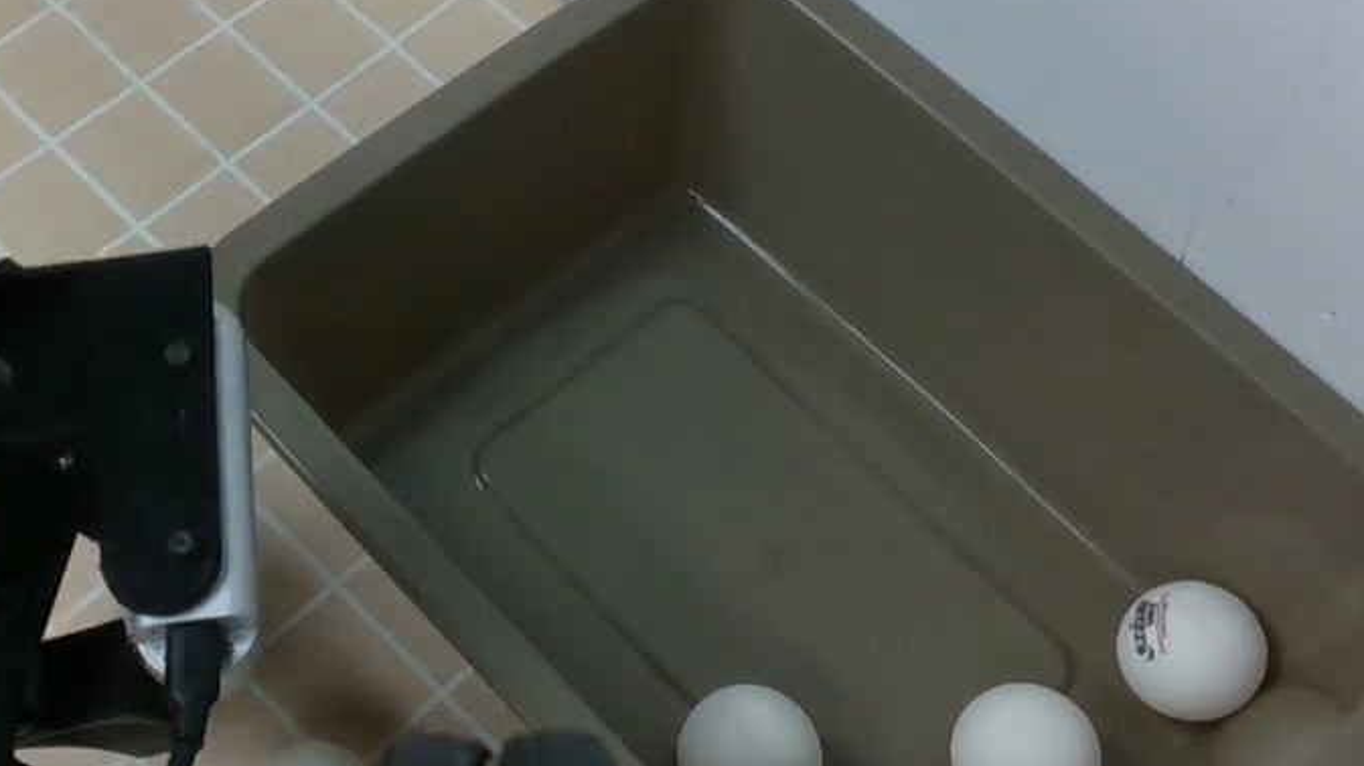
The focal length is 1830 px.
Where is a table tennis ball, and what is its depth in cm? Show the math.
Pixel: (1192, 647)
Opposite edges: (1143, 701), (1241, 602)
Apparent size = √((1241 − 1143)² + (701 − 602)²) = 139 px
Real size ≈ 3.9 cm
Depth = focal length × real size / apparent size = 1830 × 3.9 / 139 = 51.3 cm
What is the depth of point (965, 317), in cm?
57.0
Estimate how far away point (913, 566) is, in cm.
56.9
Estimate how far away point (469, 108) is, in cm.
54.2
